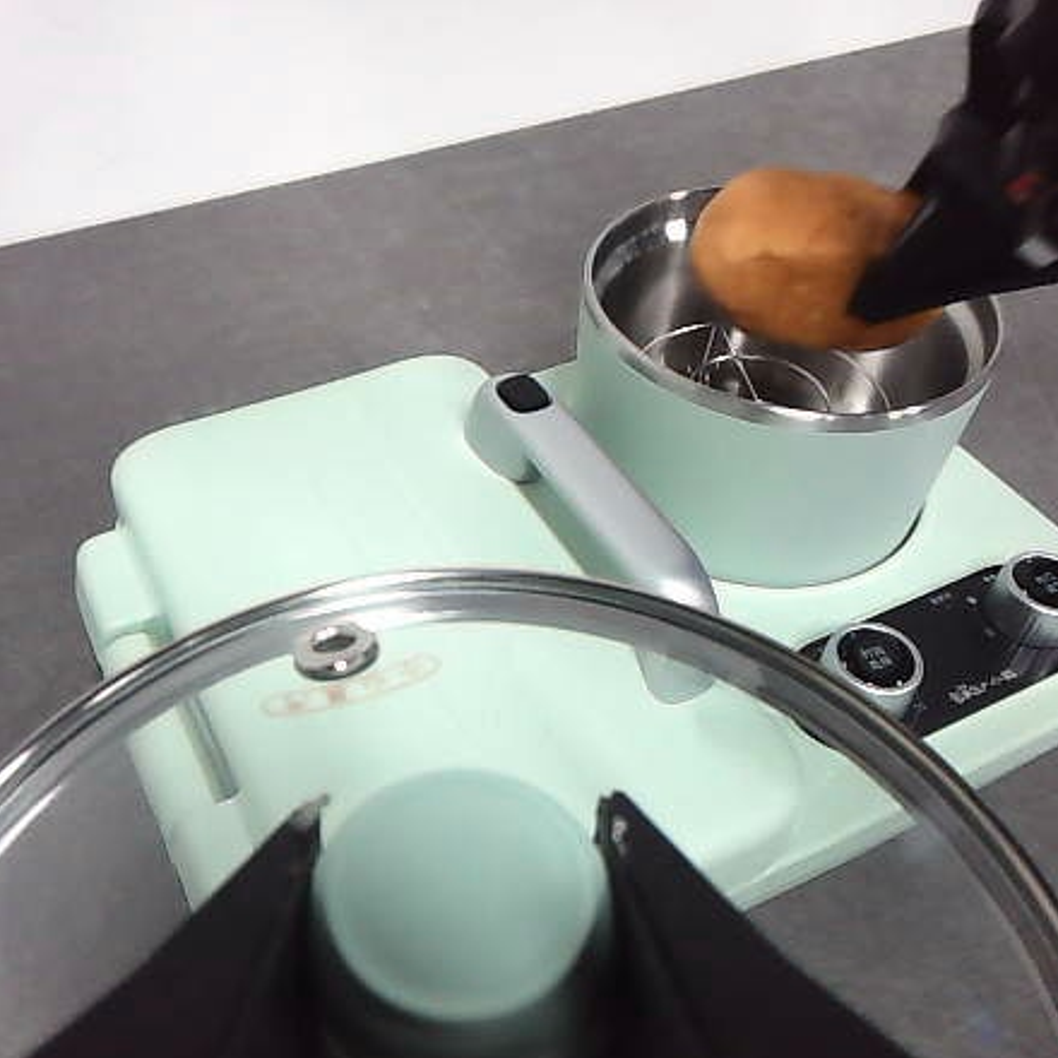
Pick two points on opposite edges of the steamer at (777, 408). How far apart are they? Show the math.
True size ≈ 14.4 cm
Opposite edges: (580, 326), (937, 476)
Size in the image = √((937 − 580)² + (476 − 326)²) = 387 px
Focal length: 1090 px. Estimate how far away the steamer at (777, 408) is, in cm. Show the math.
Depth = focal length × true size / size in the image = 1090 × 14.4 / 387 = 40.6 cm
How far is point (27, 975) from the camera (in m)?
0.160
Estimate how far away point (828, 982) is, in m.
0.373
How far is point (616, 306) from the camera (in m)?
0.450
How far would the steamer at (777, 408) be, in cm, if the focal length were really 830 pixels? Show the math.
Depth = focal length × true size / size in the image = 830 × 14.4 / 387 = 30.9 cm
